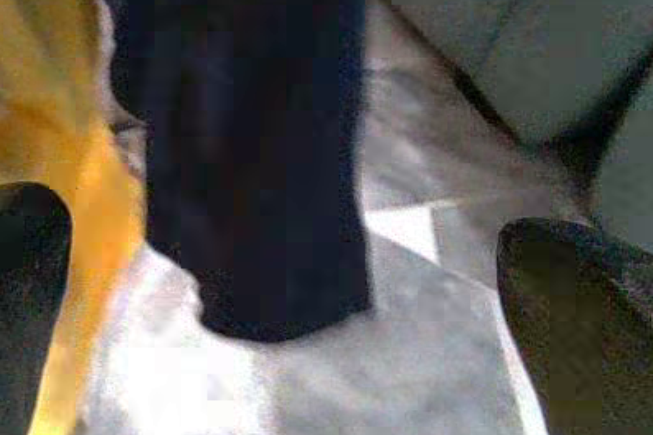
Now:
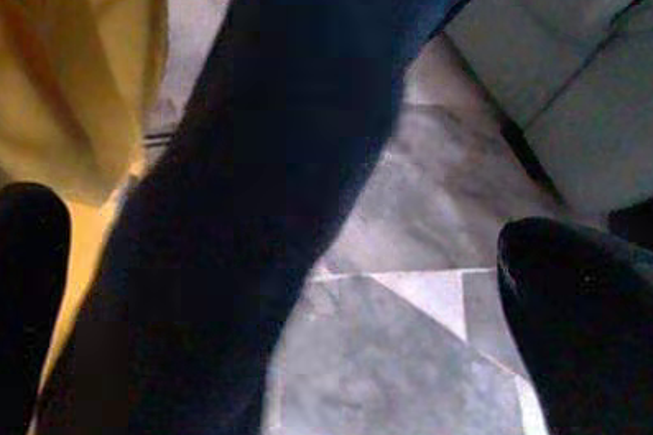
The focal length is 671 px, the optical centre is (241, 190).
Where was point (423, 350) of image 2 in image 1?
[399, 274]
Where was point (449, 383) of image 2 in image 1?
[426, 299]
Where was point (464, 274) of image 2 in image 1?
[432, 208]
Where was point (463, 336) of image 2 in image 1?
[434, 259]
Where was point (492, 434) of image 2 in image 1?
[469, 338]
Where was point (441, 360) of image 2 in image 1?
[416, 281]
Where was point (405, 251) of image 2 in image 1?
[375, 193]
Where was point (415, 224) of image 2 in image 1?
[382, 171]
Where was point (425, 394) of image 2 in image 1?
[404, 311]
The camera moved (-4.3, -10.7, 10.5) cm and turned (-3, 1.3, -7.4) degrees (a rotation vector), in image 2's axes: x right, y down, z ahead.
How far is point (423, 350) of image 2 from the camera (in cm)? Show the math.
Match in image 1: (399, 274)
Lens distortion: small
Corrected for the turn = (399, 274) rotated by (3, -1.3, 7.4) degrees = (372, 257)
Shift in y = 257 - 350 = -93 px
Pixels from centre = 257 - 190 = 67 px
Depth = (focal length · move down - pixels from centre · move ahead) / shift = (671 · (-10.7) - 67 · 10.5) / (-93) = (-7179.7 - 703.5) / (-93) = -7883.2 / (-93) = 84.8 cm
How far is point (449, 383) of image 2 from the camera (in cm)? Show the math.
Match in image 1: (426, 299)
Lens distortion: small
Corrected for the turn = (426, 299) rotated by (3, -1.3, 7.4) degrees = (395, 284)
Shift in y = 284 - 383 = -99 px
Pixels from centre = 284 - 190 = 94 px
Depth = (focal length · move down - pixels from centre · move ahead) / shift = (671 · (-10.7) - 94 · 10.5) / (-99) = (-7179.7 - 987) / (-99) = -8166.7 / (-99) = 82.5 cm
